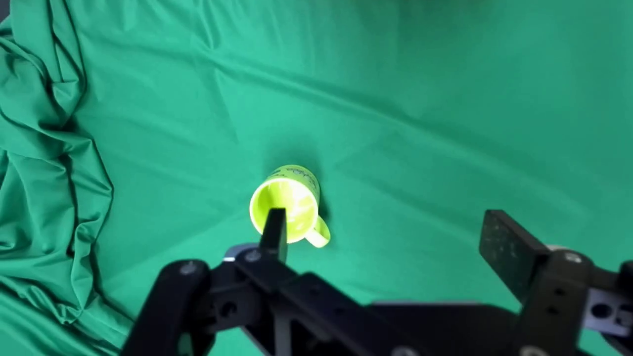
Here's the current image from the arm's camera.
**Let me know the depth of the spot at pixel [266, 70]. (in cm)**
50.3 cm

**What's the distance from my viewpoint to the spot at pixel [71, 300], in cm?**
59.0 cm

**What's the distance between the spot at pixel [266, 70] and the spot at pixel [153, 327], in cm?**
45.9 cm

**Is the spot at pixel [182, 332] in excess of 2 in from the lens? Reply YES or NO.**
YES

